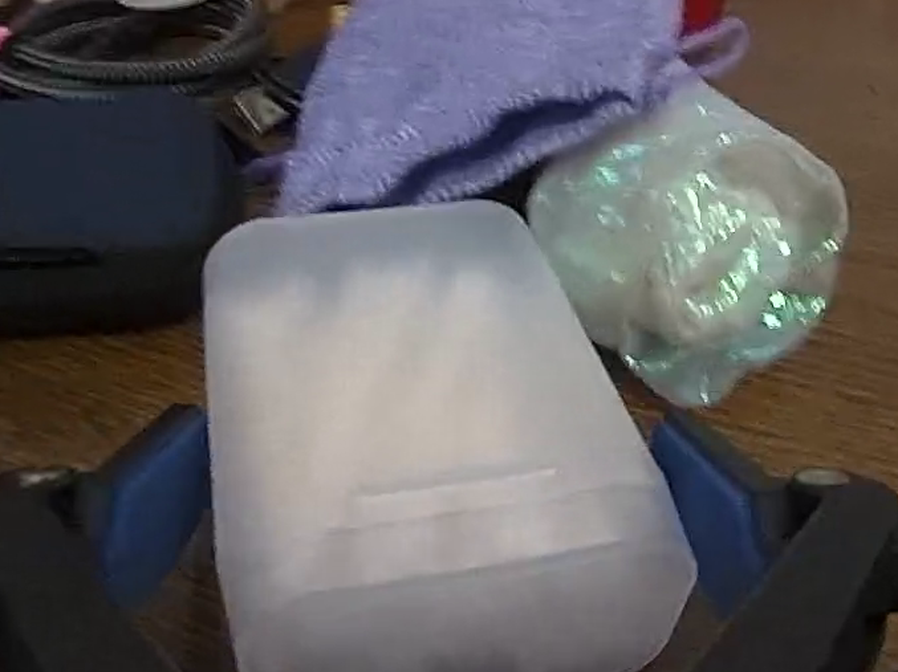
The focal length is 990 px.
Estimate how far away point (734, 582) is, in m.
0.098
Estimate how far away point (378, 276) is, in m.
0.145
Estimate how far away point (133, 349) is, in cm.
20.2
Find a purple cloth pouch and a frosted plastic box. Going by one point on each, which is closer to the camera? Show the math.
Purple cloth pouch: at (466, 70), depth ≈ 24.0 cm
Frosted plastic box: at (443, 508), depth ≈ 10.9 cm
Comparison: 10.9 < 24.0
Closer to the camera: frosted plastic box
